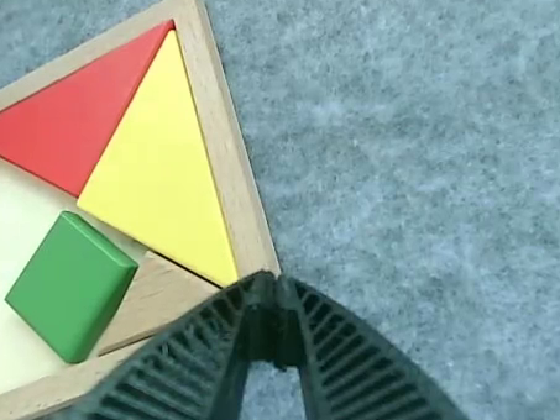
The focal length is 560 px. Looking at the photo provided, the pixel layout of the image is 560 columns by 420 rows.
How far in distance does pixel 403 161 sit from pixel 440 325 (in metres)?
0.046

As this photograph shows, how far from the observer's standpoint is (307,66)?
0.174 metres

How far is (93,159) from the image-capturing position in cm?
18.6

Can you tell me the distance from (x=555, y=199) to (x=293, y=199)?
7.1 cm

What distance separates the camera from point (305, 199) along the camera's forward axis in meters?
0.164

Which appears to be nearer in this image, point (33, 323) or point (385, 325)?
point (385, 325)

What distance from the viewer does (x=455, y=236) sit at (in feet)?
0.474

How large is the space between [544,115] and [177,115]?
10.8 cm

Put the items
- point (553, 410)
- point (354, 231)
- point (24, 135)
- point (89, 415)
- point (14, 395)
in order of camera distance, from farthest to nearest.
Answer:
1. point (24, 135)
2. point (14, 395)
3. point (354, 231)
4. point (553, 410)
5. point (89, 415)

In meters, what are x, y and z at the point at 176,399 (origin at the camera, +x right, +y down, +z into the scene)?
(-0.017, 0.030, 0.092)

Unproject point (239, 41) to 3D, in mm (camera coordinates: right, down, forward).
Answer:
(-14, -57, 187)

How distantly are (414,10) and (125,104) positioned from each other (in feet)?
0.321

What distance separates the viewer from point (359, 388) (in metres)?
0.092

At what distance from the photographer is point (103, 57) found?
19.7cm

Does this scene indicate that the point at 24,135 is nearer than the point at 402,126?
No

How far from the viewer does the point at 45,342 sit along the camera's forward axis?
185 mm

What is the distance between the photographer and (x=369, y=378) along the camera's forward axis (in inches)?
3.72

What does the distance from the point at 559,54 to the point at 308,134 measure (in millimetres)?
73

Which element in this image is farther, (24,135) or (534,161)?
(24,135)

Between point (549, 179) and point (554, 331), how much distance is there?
0.123 feet

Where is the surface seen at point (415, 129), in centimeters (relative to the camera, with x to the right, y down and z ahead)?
(3.9, -2.3, 15.5)

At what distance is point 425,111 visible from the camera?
155 millimetres

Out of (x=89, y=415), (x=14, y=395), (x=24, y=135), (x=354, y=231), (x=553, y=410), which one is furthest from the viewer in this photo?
(x=24, y=135)
